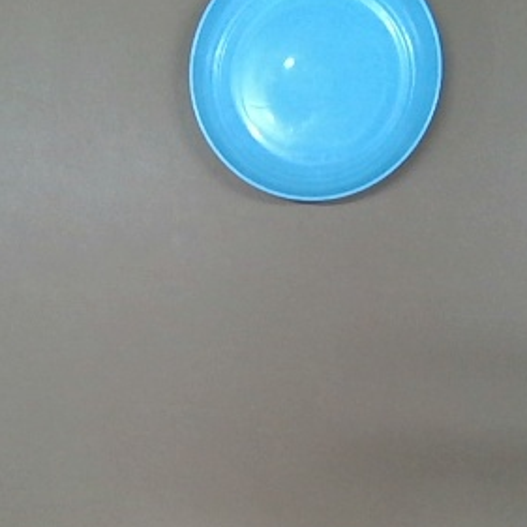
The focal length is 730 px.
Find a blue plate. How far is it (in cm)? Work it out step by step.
Position in the image: (317, 42)
Edges: (192, 70), (441, 70)
Size in pixels = 441 − 192 = 249 px
True size ≈ 19.7 cm
Distance from the camera = focal length × true size / size in pixels = 730 × 19.7 / 249 = 57.8 cm
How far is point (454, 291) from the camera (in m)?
0.618
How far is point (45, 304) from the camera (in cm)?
64.6
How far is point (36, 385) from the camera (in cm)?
65.8
